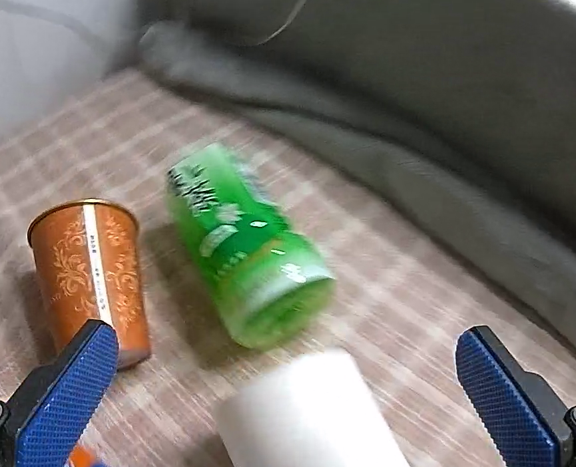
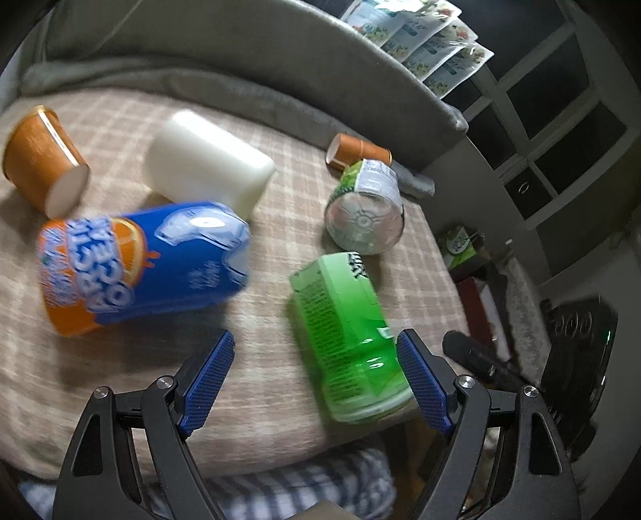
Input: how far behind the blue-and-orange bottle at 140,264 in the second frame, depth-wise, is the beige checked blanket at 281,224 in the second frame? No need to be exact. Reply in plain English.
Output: How much farther the beige checked blanket at 281,224 in the second frame is than the blue-and-orange bottle at 140,264 in the second frame from the camera: 15cm.
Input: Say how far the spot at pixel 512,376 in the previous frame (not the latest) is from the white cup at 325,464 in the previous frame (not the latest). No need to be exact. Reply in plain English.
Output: The direct distance between the spot at pixel 512,376 in the previous frame (not the latest) and the white cup at 325,464 in the previous frame (not the latest) works out to 9cm.
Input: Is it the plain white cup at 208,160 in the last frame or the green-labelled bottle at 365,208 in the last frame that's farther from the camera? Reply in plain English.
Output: Comparing the plain white cup at 208,160 in the last frame with the green-labelled bottle at 365,208 in the last frame, the object at greater depth is the green-labelled bottle.
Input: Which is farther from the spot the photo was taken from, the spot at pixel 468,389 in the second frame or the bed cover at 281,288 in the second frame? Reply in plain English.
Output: Of the spot at pixel 468,389 in the second frame and the bed cover at 281,288 in the second frame, the more remote from the camera is the bed cover at 281,288 in the second frame.
